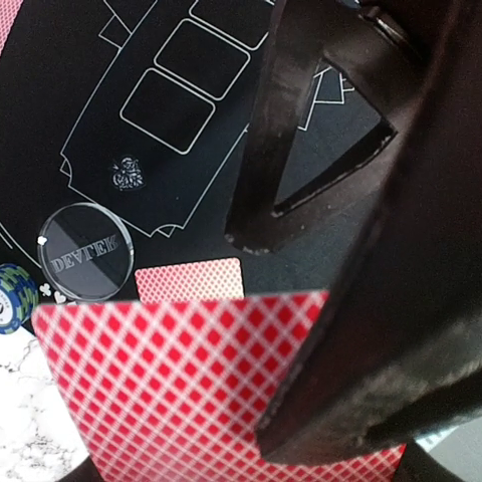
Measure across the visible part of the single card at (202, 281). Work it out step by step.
True size ≈ 6.4 cm
Edges: (137, 289), (241, 277)
Apparent size = √((241 - 137)² + (289 - 277)²) = 105 px
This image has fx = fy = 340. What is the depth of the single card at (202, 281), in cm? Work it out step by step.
Distance = focal length × true size / apparent size = 340 × 6.4 / 105 = 20.7 cm
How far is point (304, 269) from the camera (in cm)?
20.5
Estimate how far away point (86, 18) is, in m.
0.151
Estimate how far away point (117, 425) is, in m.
0.048
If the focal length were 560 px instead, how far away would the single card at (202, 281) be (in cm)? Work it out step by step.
Distance = focal length × true size / apparent size = 560 × 6.4 / 105 = 34.1 cm
